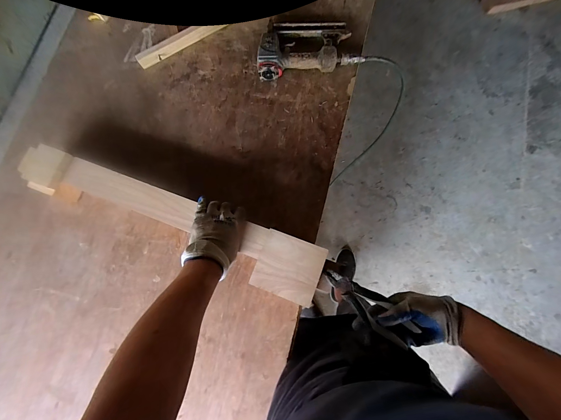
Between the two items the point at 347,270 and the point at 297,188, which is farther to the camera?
the point at 347,270

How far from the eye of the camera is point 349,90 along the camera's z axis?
24.51 inches

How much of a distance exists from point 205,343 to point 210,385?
8.4 cm

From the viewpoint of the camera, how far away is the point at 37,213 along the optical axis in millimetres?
601

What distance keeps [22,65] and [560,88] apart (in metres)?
2.979

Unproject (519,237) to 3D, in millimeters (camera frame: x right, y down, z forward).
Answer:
(1137, 133, 1178)

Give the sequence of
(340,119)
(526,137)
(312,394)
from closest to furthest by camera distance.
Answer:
(312,394)
(340,119)
(526,137)

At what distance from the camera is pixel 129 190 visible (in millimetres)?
535

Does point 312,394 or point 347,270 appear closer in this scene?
point 312,394

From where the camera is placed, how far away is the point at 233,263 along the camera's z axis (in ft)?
1.852

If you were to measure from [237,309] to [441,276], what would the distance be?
1.089m

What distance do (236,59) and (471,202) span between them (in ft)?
4.150

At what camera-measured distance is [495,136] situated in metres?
1.249

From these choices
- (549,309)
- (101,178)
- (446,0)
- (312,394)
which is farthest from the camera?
(446,0)

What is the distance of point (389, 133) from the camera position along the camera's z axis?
133.0cm

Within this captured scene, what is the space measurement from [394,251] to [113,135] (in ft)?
4.079

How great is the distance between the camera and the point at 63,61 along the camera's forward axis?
2.203ft

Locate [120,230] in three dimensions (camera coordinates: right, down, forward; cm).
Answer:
(-38.1, 4.8, 59.2)

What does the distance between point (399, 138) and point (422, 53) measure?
20.01 inches

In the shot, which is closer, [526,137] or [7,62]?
[526,137]

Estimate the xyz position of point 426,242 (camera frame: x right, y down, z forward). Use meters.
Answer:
(0.729, 0.163, 1.241)

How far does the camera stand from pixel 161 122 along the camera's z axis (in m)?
0.634

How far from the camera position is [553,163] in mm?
1185
